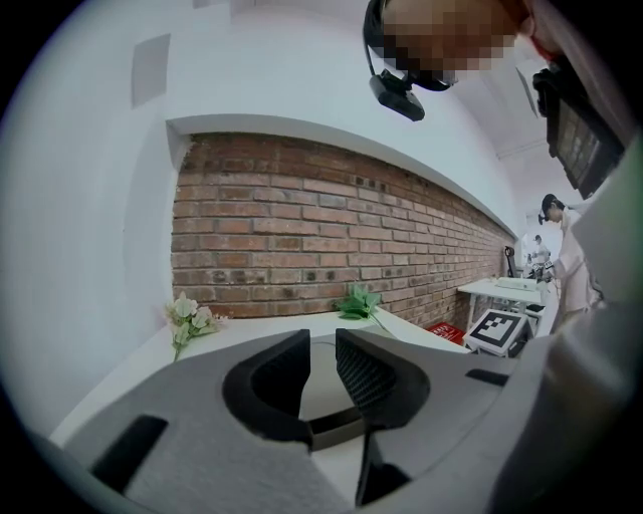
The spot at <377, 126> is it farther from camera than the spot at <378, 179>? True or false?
false
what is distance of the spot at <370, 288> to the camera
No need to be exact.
I'd say 64 centimetres.
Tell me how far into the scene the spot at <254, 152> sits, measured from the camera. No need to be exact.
That's 48 centimetres.
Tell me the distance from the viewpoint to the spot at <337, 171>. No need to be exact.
It's 59 centimetres away.
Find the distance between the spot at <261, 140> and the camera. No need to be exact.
The depth is 49 centimetres.
